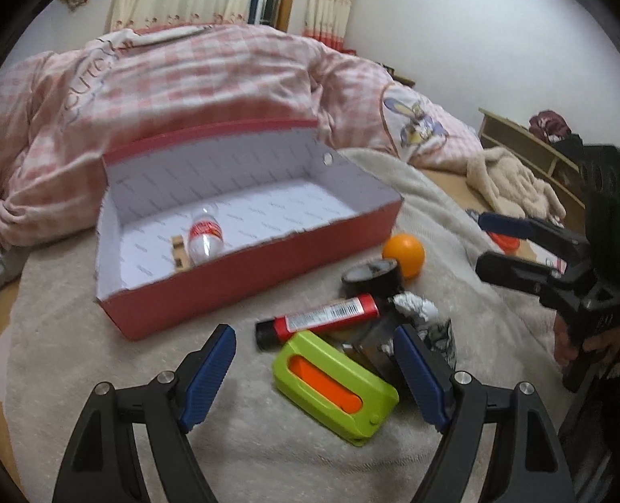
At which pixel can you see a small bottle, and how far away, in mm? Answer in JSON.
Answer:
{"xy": [206, 237], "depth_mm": 184}

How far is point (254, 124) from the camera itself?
0.26 m

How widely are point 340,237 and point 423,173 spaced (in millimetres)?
435

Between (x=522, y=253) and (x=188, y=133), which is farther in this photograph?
(x=522, y=253)

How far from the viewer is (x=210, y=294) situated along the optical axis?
0.521ft

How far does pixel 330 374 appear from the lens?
0.12 meters

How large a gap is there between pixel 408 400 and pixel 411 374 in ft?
0.21

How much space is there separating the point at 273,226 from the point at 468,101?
2.14 metres

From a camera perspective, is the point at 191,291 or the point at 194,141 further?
the point at 194,141

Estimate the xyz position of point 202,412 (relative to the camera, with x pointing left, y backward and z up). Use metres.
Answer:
(0.038, -0.066, -0.055)

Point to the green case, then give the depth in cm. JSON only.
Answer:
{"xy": [336, 389], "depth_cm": 11.5}

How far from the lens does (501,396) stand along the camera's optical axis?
0.06 metres

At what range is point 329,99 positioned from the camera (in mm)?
459

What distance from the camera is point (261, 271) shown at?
0.17 metres

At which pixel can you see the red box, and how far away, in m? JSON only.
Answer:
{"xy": [236, 281], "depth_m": 0.166}

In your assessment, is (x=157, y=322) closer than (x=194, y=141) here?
Yes

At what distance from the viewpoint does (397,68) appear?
5.993 feet

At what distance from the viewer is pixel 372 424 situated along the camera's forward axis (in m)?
0.10

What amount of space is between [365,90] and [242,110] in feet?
0.99

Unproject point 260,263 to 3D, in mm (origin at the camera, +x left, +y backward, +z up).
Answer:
(35, -169, -8)
